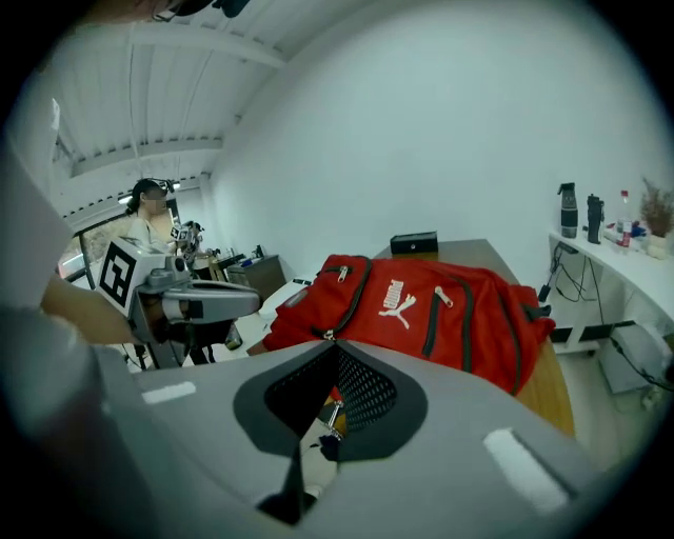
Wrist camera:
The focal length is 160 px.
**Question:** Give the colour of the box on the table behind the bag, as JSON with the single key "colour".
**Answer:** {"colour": "black"}

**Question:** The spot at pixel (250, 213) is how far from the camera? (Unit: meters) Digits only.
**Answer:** 2.04

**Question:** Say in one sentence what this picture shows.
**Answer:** A fisheye view past grey gripper jaws shows a red Puma bag lying on a wooden table in a white-walled room.

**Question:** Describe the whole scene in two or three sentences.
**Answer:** A red bag with dark zips and a white Puma logo lies on a wooden table in front of a gripper, with a small black box behind it. On the left, another gripper-like device carries a black-and-white square marker, and a person with dark hair stands in the background. On the right, a white shelf holds bottles and a plant, with cables hanging below it.

